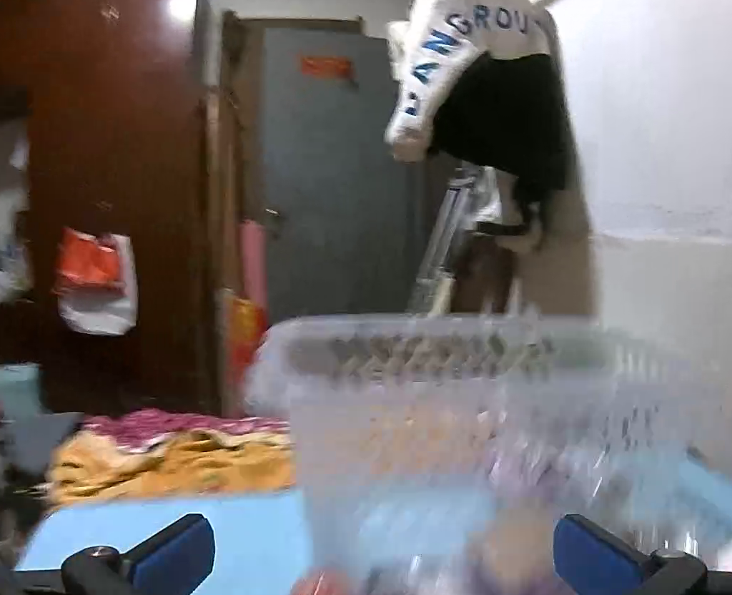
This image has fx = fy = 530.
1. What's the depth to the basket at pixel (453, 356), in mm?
430 millimetres
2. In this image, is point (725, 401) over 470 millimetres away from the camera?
Yes
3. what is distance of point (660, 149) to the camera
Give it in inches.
38.9 inches
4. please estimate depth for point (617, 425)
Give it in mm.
271 millimetres
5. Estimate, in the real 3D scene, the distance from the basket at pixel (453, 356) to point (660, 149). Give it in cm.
87.2 centimetres
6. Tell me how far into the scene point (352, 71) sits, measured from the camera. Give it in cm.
265.0 centimetres
